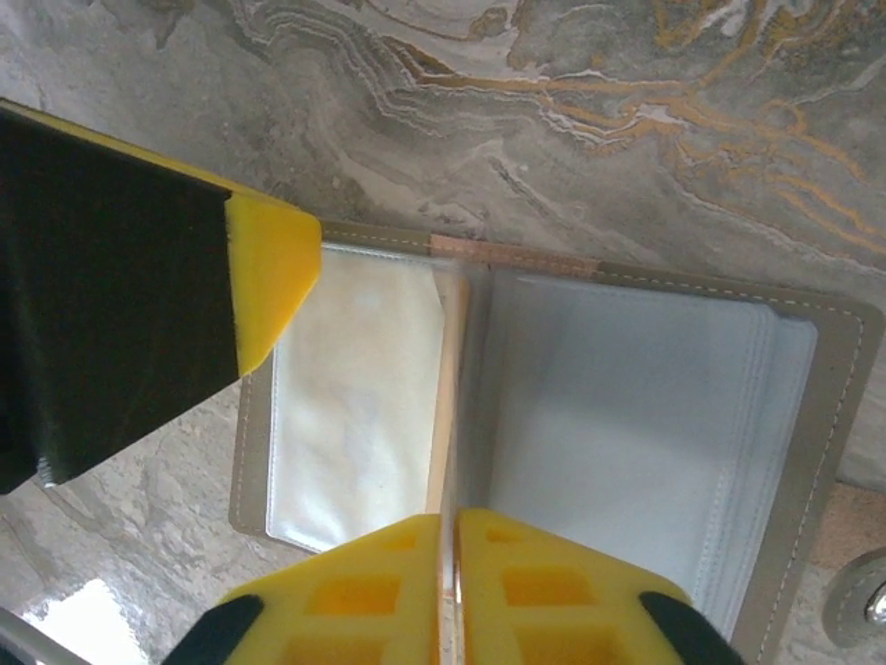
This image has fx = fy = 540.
Query: I need the approach-axis distance from the fingertips to the card holder at pixel (656, 416). Give it in cm. Return JSON.
Result: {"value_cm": 4}
Query: With a tolerance of 3.1 cm, is the gripper pointed at the card holder at pixel (656, 416)? Return JSON.
Result: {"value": false}
